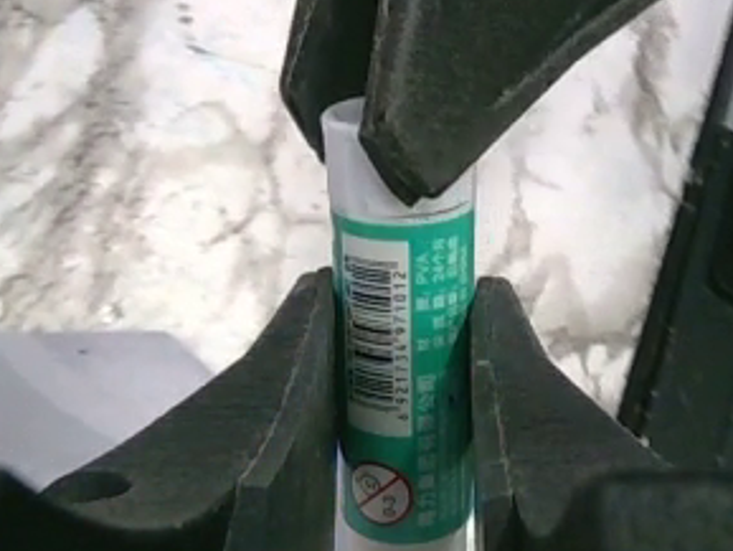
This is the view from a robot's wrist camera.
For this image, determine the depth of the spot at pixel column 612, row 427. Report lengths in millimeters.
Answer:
Roughly 87 mm from the viewpoint.
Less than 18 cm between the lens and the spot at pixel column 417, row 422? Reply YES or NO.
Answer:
YES
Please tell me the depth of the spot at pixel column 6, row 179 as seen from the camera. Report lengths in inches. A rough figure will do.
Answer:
Roughly 16 in from the viewpoint.
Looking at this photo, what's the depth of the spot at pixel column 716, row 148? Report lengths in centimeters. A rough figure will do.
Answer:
Roughly 54 cm.
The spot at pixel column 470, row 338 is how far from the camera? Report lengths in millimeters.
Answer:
Its depth is about 125 mm.
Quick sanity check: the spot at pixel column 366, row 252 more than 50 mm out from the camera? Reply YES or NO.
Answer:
YES
